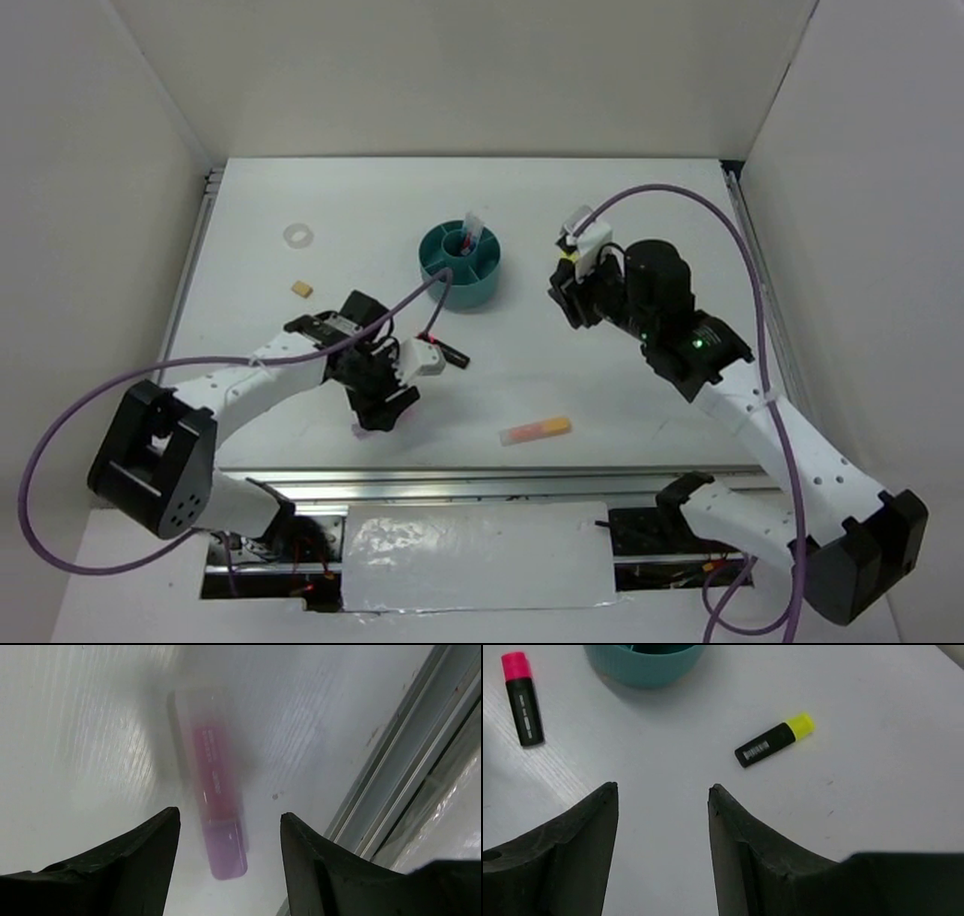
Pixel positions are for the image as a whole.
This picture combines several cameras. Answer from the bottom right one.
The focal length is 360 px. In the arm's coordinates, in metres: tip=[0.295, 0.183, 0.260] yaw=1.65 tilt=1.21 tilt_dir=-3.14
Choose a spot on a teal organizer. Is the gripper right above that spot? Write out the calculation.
Teal organizer: pixel (614, 645)
Where the gripper would land: (629, 837)
Gap right in the picture ≈ -0.026 m
Gap up in the picture ≈ 0.165 m
Picture right, in the arm's axes = (cos(yaw), sin(yaw)) = (cos(1.65), sin(1.65)) = (-0.079, 0.997)
Picture up, in the arm's axes = (-sin(yaw), cos(yaw)) = (-0.997, -0.079)
Move = gap right × picture right + gap up × picture up = -0.026 × (-0.079, 0.997) + 0.165 × (-0.997, -0.079) = (-0.162, -0.039) m
Target = tip + move = (0.295, 0.183) + (-0.162, -0.039) = (0.133, 0.144) m
Length of the move = √((-0.162)² + (-0.039)²) = 0.167 m
Lined up (within 0.02 m)? 0.167 ≥ 0.02, so no
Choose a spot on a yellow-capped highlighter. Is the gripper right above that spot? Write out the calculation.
Yellow-capped highlighter: pixel (775, 739)
Where the gripper would land: (629, 837)
Gap right in the picture ≈ 0.163 m
Gap up in the picture ≈ 0.113 m
Picture right, in the arm's axes = (cos(yaw), sin(yaw)) = (cos(1.65), sin(1.65)) = (-0.079, 0.997)
Picture up, in the arm's axes = (-sin(yaw), cos(yaw)) = (-0.997, -0.079)
Move = gap right × picture right + gap up × picture up = 0.163 × (-0.079, 0.997) + 0.113 × (-0.997, -0.079) = (-0.126, 0.154) m
Target = tip + move = (0.295, 0.183) + (-0.126, 0.154) = (0.169, 0.337) m
Length of the move = √((-0.126)² + 0.154²) = 0.199 m
Lined up (within 0.02 m)? 0.199 ≥ 0.02, so no
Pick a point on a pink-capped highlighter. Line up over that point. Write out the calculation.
Pink-capped highlighter: pixel (523, 710)
Where the gripper would land: (629, 837)
Gap right in the picture ≈ -0.118 m
Gap up in the picture ≈ 0.128 m
Picture right, in the arm's axes = (cos(yaw), sin(yaw)) = (cos(1.65), sin(1.65)) = (-0.079, 0.997)
Picture up, in the arm's axes = (-sin(yaw), cos(yaw)) = (-0.997, -0.079)
Move = gap right × picture right + gap up × picture up = -0.118 × (-0.079, 0.997) + 0.128 × (-0.997, -0.079) = (-0.118, -0.128) m
Target = tip + move = (0.295, 0.183) + (-0.118, -0.128) = (0.177, 0.055) m
Length of the move = √((-0.118)² + (-0.128)²) = 0.174 m
Lined up before moving (within 0.02 m)? 0.174 ≥ 0.02, so no
